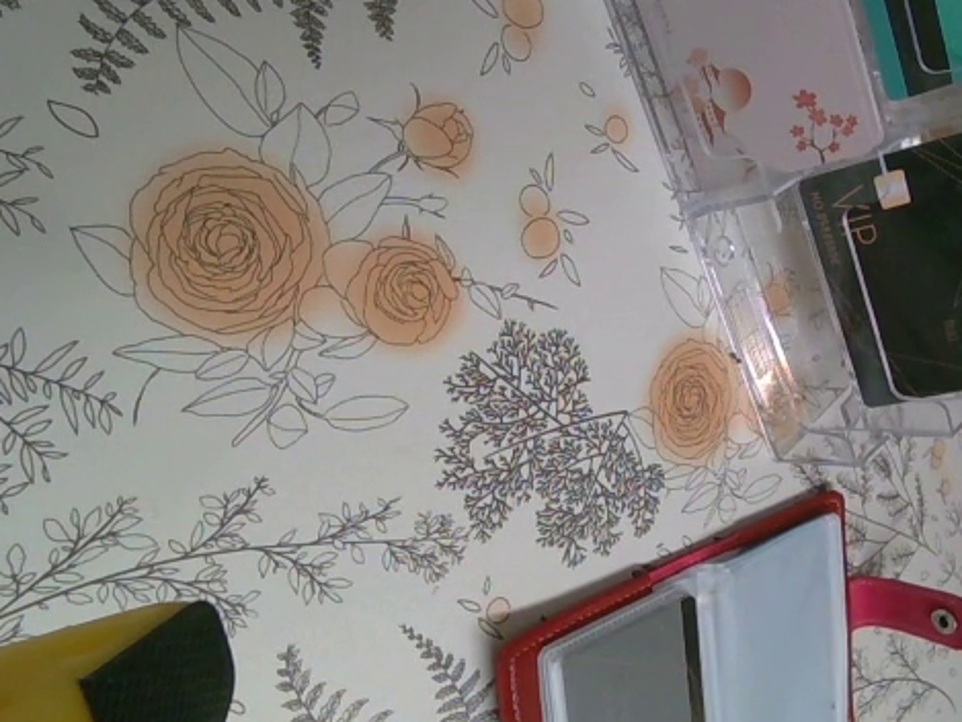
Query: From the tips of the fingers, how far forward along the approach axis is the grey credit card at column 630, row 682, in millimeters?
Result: 100 millimeters ahead.
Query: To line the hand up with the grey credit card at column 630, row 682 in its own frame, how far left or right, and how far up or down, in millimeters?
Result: It's 7 millimeters to the right and 122 millimeters down.
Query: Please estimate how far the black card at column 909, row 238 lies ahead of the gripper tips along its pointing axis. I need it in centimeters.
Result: About 17 centimeters, forward only.
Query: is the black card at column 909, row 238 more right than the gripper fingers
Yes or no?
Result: yes
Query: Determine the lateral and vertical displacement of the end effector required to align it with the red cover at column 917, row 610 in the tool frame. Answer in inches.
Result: The in-plane displacement from the gripper axis to the red cover at column 917, row 610 amounts to 5 inches to the right and 6 inches down.
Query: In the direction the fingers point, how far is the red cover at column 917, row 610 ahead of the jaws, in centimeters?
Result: About 16 centimeters, forward only.
